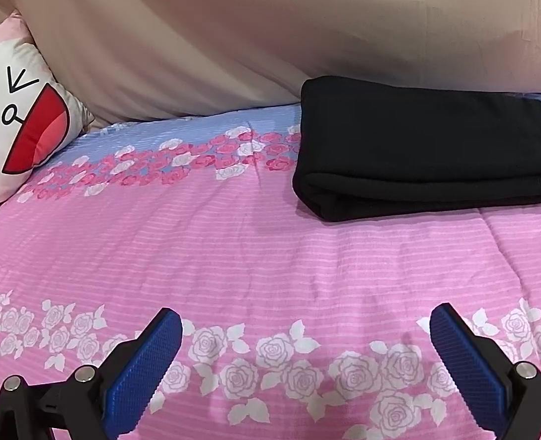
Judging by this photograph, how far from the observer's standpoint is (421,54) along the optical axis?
1.058 feet

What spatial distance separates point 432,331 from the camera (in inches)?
4.10

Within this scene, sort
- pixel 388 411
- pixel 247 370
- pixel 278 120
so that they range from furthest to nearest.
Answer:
pixel 278 120, pixel 247 370, pixel 388 411

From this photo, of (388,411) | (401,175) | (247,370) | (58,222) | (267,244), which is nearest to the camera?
(388,411)

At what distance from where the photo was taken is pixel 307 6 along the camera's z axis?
0.299 metres

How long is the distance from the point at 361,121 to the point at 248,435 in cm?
25.4

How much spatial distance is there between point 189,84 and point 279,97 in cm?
15.2

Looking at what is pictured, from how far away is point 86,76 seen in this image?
47.3 centimetres

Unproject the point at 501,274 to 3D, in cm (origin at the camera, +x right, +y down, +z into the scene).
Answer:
(15.2, 3.7, 16.0)

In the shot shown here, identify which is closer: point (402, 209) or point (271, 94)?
point (402, 209)

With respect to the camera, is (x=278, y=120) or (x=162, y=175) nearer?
(x=162, y=175)

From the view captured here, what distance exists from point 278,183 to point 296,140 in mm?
96

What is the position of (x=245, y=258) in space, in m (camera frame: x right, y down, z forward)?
(-0.019, 0.028, 0.226)

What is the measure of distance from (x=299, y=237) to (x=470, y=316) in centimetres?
13.5

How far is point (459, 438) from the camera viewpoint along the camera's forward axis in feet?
0.320

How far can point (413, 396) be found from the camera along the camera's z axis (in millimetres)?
122

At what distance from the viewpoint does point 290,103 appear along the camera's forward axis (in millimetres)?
466

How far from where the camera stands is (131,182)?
36.7 centimetres

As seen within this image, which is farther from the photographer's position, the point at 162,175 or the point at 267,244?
the point at 162,175

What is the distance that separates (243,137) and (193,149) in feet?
0.238

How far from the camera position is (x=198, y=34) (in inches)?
14.85

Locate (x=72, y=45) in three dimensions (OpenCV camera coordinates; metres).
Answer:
(-0.380, -0.318, 0.417)

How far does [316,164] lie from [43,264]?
29.9 centimetres
